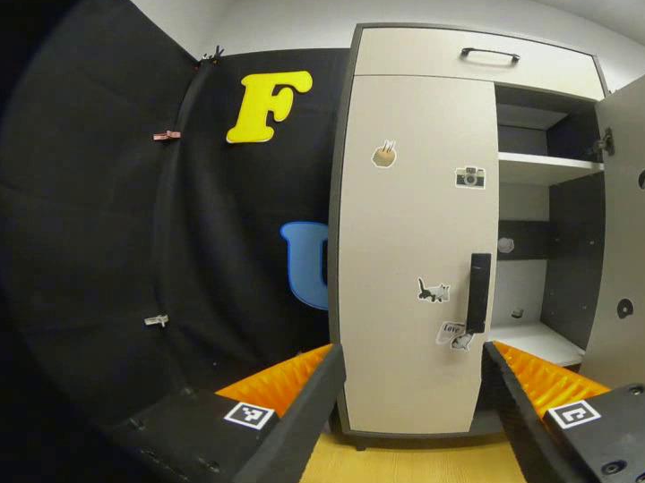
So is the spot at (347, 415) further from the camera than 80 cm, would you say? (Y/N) N.
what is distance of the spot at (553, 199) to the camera 58.4 cm.
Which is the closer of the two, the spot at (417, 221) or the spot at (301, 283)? The spot at (417, 221).
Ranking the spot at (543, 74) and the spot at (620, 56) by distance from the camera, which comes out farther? The spot at (620, 56).
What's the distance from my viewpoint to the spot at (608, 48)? 56.2 cm.
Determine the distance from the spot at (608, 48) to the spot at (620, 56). 8.8 cm.
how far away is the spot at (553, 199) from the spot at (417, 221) 48.9 cm.
